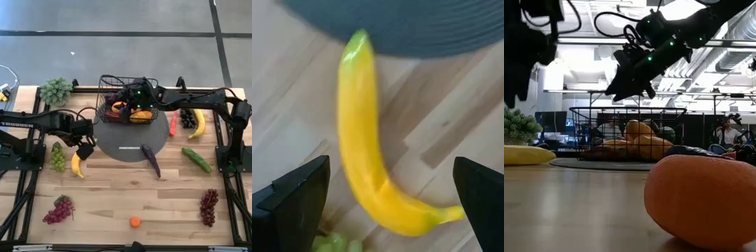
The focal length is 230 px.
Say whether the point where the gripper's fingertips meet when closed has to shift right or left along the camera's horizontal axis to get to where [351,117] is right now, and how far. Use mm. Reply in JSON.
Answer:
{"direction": "left", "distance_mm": 30}

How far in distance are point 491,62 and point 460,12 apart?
5.3cm

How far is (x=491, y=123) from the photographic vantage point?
22.1 cm

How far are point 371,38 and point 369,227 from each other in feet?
0.60

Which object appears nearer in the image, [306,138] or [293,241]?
[293,241]

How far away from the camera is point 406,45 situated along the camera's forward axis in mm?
201

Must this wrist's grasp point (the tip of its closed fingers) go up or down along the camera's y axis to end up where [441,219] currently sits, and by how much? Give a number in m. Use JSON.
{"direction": "down", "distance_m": 0.067}

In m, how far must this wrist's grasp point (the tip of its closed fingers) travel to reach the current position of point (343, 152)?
0.09

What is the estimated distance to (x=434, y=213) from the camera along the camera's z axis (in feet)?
0.69

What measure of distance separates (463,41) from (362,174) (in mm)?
148

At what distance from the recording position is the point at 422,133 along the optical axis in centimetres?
21.7

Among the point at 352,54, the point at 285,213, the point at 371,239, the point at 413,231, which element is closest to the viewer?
the point at 285,213

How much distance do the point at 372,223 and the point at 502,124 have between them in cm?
16.3

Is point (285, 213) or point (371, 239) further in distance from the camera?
point (371, 239)

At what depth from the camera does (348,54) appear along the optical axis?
0.18 meters

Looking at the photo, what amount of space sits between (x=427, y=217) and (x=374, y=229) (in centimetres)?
6.0

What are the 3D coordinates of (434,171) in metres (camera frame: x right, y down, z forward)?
(0.057, 0.046, 0.226)

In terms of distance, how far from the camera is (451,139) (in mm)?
221

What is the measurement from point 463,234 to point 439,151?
0.10m

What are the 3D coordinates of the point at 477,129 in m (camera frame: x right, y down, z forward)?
(0.097, 0.003, 0.221)

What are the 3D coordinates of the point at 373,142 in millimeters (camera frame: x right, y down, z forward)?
(-4, 13, 185)

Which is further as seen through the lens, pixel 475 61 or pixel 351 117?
pixel 475 61

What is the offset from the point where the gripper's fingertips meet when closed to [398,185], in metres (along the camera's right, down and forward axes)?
(0.011, 0.039, 0.115)

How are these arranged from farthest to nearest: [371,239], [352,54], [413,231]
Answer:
[371,239]
[413,231]
[352,54]

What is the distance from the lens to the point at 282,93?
0.20m

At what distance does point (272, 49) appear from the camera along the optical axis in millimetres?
192

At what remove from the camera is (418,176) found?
8.85 inches
